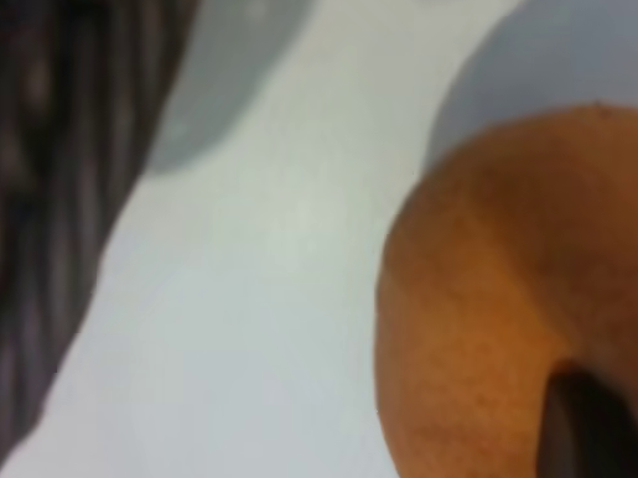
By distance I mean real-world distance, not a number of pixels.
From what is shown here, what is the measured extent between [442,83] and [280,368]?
7.1 centimetres

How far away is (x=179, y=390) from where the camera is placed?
14.6 centimetres

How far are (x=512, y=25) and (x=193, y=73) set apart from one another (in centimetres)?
5.6

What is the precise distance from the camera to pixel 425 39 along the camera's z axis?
0.108 meters

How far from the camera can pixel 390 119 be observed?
0.376ft

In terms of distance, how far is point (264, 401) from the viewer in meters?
0.147

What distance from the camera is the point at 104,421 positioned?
0.153m

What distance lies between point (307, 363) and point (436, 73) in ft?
0.224

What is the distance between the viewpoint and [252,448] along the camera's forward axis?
15.4 cm

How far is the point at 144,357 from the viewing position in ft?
0.466

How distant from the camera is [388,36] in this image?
0.108 meters

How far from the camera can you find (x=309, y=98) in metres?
0.113

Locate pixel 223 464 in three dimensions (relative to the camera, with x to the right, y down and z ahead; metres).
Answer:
(-0.023, 0.054, 0.156)

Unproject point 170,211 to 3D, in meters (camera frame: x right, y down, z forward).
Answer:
(-0.029, -0.006, 0.126)

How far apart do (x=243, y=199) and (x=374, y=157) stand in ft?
0.087

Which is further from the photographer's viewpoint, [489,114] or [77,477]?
[77,477]

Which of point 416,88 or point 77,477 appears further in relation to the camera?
point 77,477

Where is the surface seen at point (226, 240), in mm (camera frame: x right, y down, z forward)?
(-18, 0, 127)

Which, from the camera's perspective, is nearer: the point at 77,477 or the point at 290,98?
the point at 290,98

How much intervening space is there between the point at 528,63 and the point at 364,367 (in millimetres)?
72
